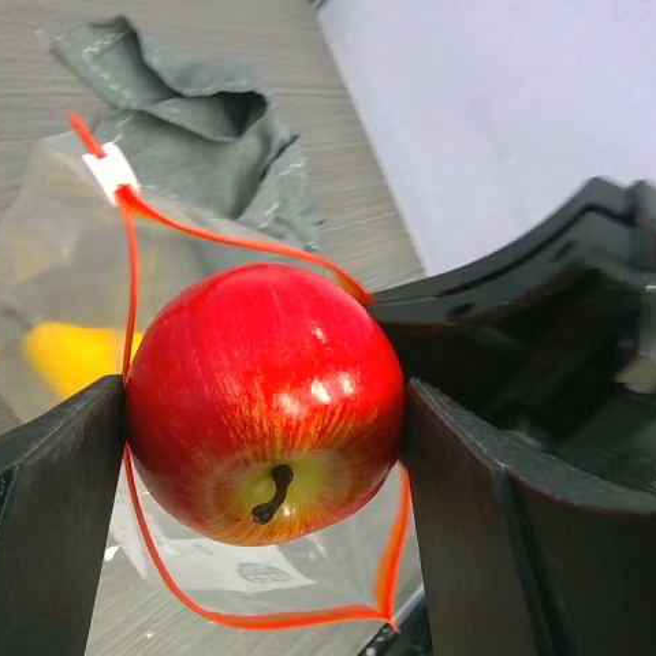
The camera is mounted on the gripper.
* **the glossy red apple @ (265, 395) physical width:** 7 cm
